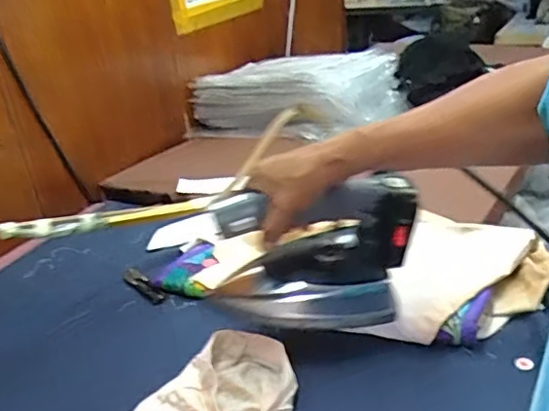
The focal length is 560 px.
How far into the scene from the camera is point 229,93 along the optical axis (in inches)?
46.90

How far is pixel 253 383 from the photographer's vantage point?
21.42 inches

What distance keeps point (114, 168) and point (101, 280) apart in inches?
19.24

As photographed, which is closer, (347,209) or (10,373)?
(347,209)

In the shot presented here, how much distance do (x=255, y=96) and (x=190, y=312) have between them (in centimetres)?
58.0

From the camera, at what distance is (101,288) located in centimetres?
75.6

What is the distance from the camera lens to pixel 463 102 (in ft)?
1.42

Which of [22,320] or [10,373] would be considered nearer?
[10,373]

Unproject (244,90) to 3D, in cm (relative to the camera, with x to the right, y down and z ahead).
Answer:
(-6.1, -23.9, 117.0)

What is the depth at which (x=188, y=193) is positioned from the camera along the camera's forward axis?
3.000 feet

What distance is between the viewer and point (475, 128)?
0.43 meters

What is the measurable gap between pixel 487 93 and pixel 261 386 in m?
0.33

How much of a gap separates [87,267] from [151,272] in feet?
0.37

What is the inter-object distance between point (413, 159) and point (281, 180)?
0.380 ft

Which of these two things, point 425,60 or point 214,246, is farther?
point 425,60

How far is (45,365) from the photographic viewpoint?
0.65 m

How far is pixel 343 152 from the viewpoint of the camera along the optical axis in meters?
0.48

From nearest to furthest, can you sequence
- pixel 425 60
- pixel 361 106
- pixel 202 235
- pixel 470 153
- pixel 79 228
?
pixel 470 153, pixel 79 228, pixel 202 235, pixel 361 106, pixel 425 60

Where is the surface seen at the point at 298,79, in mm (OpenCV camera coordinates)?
(48, -255, 1141)

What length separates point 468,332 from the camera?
568 mm

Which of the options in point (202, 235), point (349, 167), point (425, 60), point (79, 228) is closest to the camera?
point (349, 167)

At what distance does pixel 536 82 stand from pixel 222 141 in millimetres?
828

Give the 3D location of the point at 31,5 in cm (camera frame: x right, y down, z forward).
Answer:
(-49.4, -40.7, 115.3)
